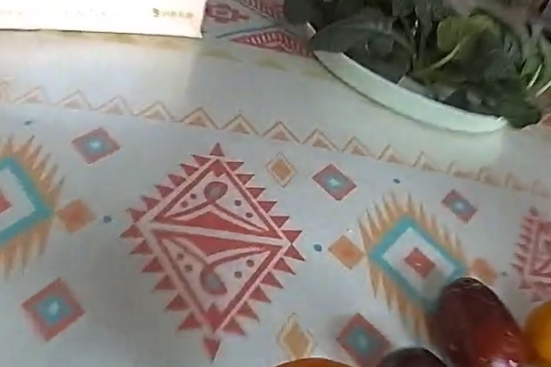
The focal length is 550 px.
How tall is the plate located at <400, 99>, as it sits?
about 1.9 centimeters
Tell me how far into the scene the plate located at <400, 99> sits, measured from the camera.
about 30.9 centimeters
